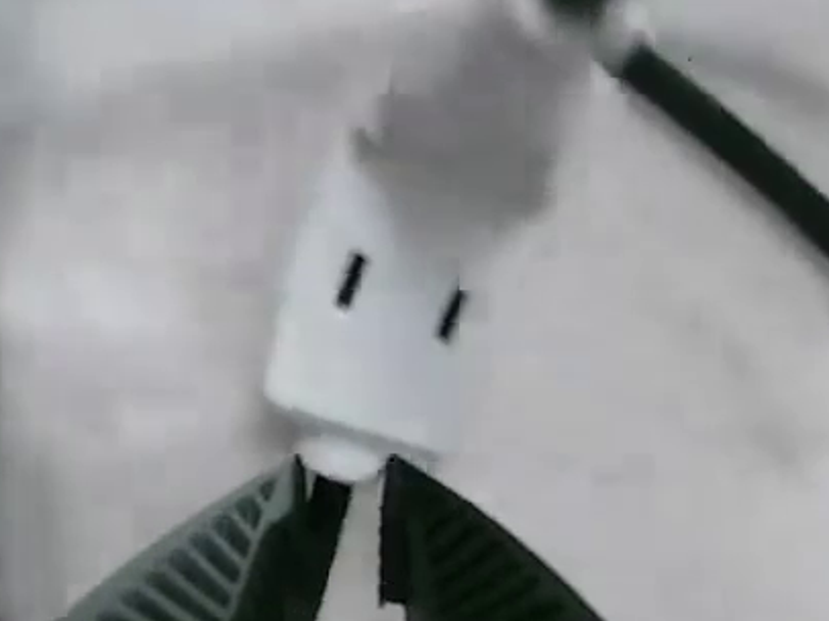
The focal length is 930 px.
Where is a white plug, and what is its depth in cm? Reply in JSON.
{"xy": [417, 201], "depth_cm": 11.2}
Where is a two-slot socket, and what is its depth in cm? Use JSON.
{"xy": [354, 270], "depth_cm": 11.6}
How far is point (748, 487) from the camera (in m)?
0.129
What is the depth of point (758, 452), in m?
0.127
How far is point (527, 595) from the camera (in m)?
0.101
